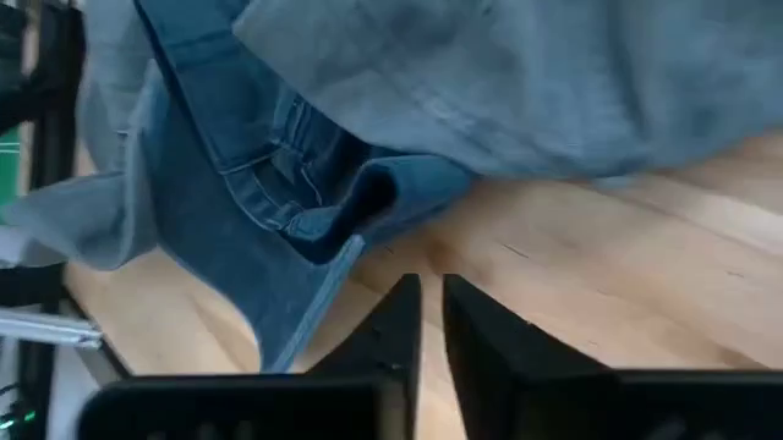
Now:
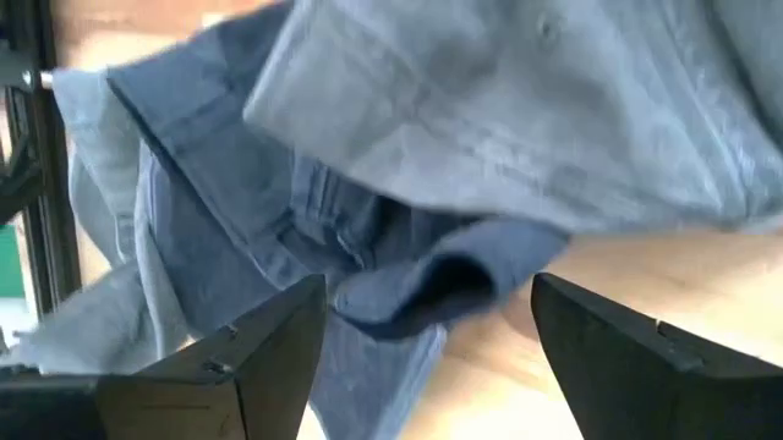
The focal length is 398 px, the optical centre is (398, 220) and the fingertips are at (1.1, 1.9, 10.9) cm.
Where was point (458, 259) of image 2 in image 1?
[381, 174]
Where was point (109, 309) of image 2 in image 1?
[93, 201]
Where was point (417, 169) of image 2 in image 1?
[373, 110]
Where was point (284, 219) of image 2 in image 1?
[261, 151]
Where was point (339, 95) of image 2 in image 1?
[312, 31]
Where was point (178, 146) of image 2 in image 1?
[179, 62]
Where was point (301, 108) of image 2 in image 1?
[279, 32]
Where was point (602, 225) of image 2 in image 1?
[503, 164]
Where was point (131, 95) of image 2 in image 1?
[149, 11]
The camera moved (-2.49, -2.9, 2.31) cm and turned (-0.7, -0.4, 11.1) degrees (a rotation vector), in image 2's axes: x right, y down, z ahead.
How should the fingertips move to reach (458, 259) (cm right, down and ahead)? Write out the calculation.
Same point in image 1: (381, 174)
Lens distortion: small
Corrected for the turn = (381, 174) rotated by (0.7, 0.4, -11.1) degrees = (375, 173)
Parallax in y = 173 - 259 = -86 px
Pixels from centre = 173 - 220 = -47 px
Depth = (focal length * move down - pixels from centre * move ahead) / parallax = (398 * (-2.9) - (-47) * 2.31) / (-86) = (-1154.2 - (-108.57)) / (-86) = -1045.63 / (-86) = 12.2 cm
Right of the camera = (x - centre x) * depth / focal length = (458 - 398) * 12.2 / 398 = 1.8 cm
Down from the camera = (y - centre y) * depth / focal length = (259 - 220) * 12.2 / 398 = 1.2 cm
From the fingertips = (right, down, depth) - fingertips = (1.8, 1.2, 12.2) - (1.1, 1.9, 10.9) = (0.7, -0.7, 1.3) cm
Would closing now pinch that exact spot? maybe
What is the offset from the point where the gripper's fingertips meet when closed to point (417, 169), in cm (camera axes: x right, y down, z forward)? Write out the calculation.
Same point in image 1: (373, 110)
Lens distortion: small
Corrected for the turn = (373, 110) rotated by (0.7, 0.4, -11.1) degrees = (354, 111)
Parallax in x = 354 - 417 = -63 px
Pixels from centre = 354 - 398 = -44 px
Depth = (focal length * move right - pixels from centre * move ahead) / parallax = (398 * (-2.49) - (-44) * 2.31) / (-63) = (-991.02 - (-101.64)) / (-63) = -889.38 / (-63) = 14.1 cm
Right of the camera = (x - centre x) * depth / focal length = (417 - 398) * 14.1 / 398 = 0.7 cm
Down from the camera = (y - centre y) * depth / focal length = (169 - 220) * 14.1 / 398 = -1.8 cm
From the fingertips = (right, down, depth) - fingertips = (0.7, -1.8, 14.1) - (1.1, 1.9, 10.9) = (-0.4, -3.7, 3.2) cm
Would closing now pinch that exact spot? no
